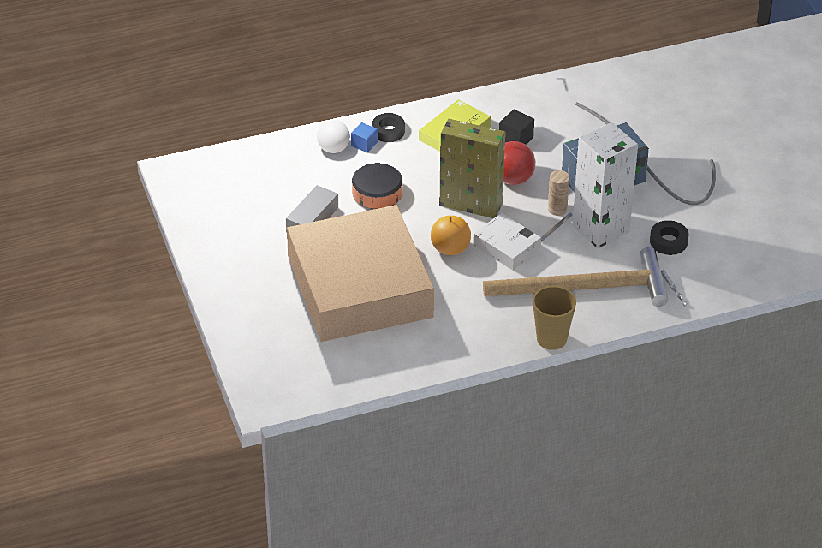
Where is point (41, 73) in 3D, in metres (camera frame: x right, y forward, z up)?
(-0.865, 5.326, 0.470)

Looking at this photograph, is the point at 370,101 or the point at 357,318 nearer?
the point at 357,318

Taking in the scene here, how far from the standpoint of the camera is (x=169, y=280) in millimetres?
4836

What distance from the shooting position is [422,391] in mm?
3219

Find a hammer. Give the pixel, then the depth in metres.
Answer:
[590, 281], 3.638 metres

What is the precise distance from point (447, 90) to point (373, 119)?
1.382m

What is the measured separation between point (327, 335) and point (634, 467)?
0.519 meters

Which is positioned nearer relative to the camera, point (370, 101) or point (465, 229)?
point (465, 229)

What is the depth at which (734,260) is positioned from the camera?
3.704 meters

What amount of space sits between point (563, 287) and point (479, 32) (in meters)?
1.901

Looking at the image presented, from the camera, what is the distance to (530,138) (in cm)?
390.9

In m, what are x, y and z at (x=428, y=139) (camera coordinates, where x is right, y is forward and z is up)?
(0.030, 3.894, 0.229)

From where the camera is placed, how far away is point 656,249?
3.717 meters

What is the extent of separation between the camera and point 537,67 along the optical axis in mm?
5348

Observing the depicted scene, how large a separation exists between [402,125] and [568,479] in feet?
2.541

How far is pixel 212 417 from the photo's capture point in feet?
14.953

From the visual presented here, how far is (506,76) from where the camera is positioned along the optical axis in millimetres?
5323

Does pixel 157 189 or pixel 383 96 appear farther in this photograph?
pixel 383 96
